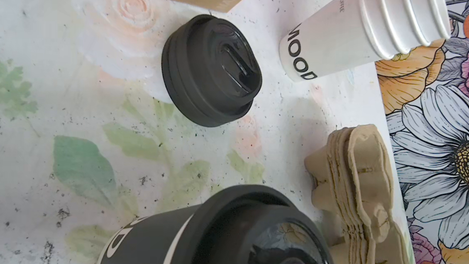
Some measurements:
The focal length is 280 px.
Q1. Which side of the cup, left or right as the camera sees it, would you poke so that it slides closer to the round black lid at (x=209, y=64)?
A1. right

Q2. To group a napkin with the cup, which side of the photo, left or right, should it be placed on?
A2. right

